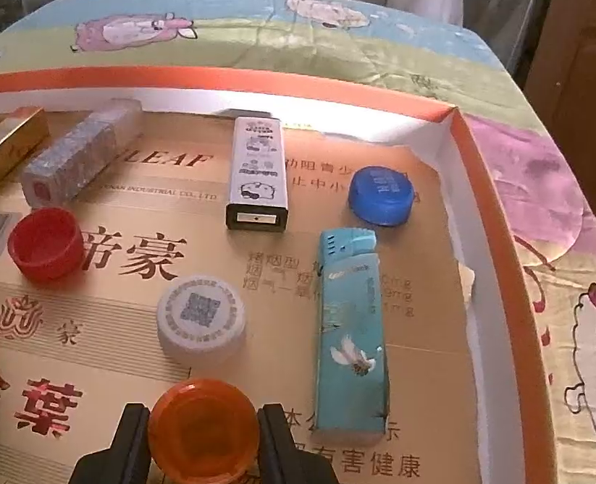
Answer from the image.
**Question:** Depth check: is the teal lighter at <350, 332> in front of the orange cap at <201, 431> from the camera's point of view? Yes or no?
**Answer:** no

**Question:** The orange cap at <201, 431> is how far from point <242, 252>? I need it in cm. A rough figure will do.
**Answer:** Close to 8cm.

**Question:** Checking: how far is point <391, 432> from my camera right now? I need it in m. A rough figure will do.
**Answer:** Estimated at 0.13m.

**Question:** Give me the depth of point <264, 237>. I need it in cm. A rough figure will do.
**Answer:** Approximately 18cm.

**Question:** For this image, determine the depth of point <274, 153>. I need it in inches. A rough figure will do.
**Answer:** The depth is 8in.

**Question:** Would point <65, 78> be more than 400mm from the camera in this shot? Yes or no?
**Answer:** no

